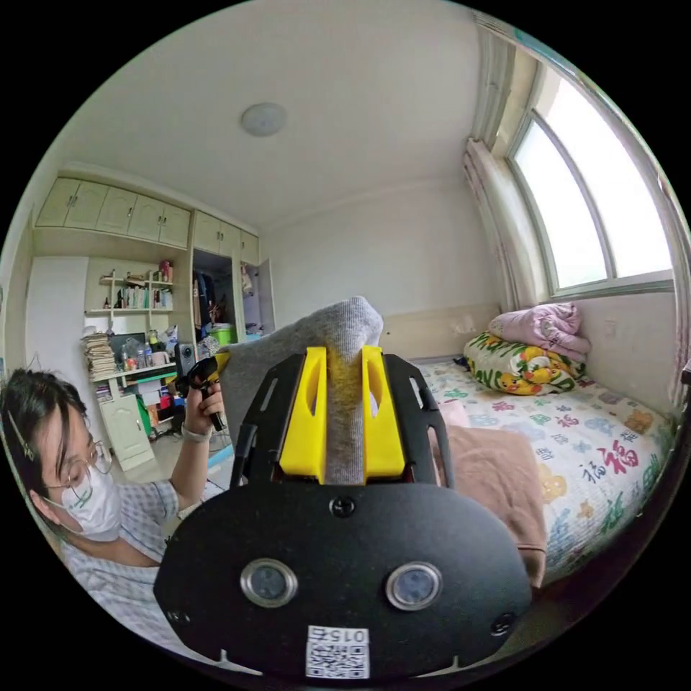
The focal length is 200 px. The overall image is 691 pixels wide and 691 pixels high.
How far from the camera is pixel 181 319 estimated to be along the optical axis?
2223mm

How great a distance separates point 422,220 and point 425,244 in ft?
1.325

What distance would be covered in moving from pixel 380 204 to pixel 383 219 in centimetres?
29.6

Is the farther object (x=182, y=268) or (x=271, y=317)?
(x=271, y=317)

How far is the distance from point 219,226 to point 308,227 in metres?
1.473

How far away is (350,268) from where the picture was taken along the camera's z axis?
298.2 centimetres

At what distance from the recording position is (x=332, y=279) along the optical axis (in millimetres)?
3063

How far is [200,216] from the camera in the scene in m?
2.132

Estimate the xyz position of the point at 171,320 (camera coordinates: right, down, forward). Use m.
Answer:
(-2.492, -0.389, 2.291)

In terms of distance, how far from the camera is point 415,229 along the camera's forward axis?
2.657 m

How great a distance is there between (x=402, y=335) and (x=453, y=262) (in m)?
1.339

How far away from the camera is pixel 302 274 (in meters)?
3.176

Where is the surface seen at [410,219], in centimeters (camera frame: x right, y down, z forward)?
(102.8, -195.7, 265.4)

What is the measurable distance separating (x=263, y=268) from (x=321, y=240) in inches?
45.45

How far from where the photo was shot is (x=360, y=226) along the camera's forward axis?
287.2 centimetres

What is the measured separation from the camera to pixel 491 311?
248.7 centimetres

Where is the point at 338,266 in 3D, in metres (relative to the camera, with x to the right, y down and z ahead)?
(-0.079, -1.265, 3.026)

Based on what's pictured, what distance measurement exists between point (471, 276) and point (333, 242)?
2201 mm

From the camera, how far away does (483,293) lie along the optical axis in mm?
2501
